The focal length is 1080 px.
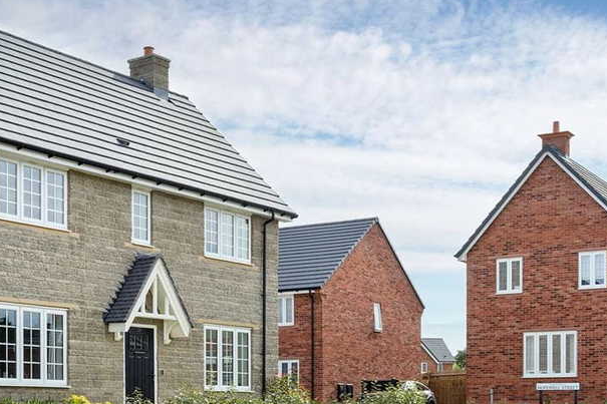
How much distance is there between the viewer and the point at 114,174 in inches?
1075

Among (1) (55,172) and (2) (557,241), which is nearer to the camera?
(1) (55,172)

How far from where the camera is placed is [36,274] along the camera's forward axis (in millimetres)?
25041

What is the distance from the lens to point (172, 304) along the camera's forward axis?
28.6m

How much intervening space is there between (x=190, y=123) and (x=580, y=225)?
17381 millimetres

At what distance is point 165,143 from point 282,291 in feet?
48.6

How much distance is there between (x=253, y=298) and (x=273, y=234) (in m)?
2.26

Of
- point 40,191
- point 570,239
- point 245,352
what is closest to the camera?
point 40,191

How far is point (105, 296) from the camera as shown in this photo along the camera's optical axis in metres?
27.2

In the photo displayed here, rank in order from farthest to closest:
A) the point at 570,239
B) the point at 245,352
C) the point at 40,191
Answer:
the point at 570,239, the point at 245,352, the point at 40,191

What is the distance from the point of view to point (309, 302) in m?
44.1

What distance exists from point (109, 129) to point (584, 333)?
866 inches

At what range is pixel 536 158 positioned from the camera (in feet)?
145

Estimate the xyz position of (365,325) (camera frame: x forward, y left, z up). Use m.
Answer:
(46.44, -2.67, -5.30)

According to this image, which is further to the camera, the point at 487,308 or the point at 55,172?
the point at 487,308

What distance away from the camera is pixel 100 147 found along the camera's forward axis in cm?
2752

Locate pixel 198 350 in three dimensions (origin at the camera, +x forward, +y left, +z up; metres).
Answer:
(30.21, 2.96, -4.17)

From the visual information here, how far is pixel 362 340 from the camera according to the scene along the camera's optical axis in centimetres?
4616

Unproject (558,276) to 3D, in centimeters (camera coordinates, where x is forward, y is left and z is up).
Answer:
(4324, -1014, -295)

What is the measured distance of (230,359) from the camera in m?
31.8

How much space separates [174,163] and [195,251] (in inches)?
99.9

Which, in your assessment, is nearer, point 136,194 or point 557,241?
point 136,194

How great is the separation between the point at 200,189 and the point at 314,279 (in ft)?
49.9
